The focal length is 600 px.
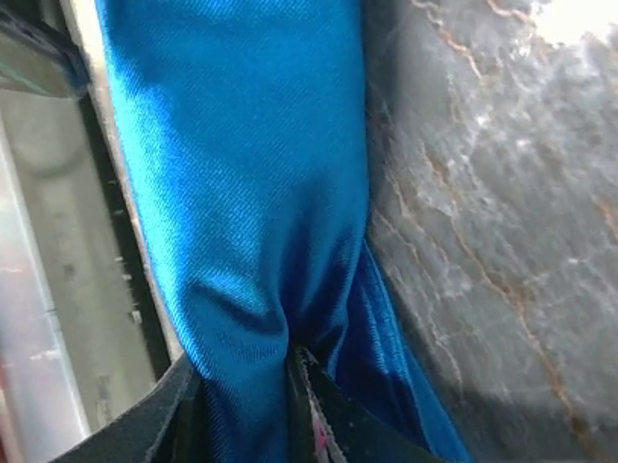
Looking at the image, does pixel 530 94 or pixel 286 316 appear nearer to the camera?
pixel 530 94

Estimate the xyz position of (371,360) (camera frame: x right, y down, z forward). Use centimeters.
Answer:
(1.3, 2.8, 12.6)

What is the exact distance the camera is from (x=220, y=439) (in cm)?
12.2

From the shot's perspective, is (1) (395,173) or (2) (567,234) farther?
(1) (395,173)

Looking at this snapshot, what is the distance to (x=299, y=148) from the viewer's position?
0.366 feet

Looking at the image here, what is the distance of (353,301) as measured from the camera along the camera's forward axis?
0.419 feet

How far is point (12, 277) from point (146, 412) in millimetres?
346

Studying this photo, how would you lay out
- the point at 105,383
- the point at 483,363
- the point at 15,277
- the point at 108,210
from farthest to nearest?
the point at 15,277
the point at 105,383
the point at 108,210
the point at 483,363

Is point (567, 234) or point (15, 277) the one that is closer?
point (567, 234)

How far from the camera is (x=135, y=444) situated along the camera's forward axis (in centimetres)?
8.3

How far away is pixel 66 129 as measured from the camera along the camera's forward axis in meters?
0.26

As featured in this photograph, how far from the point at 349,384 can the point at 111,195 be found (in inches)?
5.93

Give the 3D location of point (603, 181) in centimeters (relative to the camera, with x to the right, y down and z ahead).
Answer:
(4.2, -0.7, 9.0)

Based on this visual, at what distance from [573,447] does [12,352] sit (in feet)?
1.49

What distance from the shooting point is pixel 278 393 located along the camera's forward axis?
125mm

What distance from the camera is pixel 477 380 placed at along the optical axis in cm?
11.4

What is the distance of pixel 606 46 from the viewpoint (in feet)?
0.28

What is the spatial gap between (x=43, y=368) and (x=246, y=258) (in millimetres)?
328

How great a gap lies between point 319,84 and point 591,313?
6.0cm

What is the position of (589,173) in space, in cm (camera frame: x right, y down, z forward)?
(4.1, -0.8, 9.2)

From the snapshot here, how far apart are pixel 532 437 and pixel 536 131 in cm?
5.4

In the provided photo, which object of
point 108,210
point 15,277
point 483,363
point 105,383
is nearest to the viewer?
point 483,363

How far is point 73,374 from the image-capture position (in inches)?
12.60
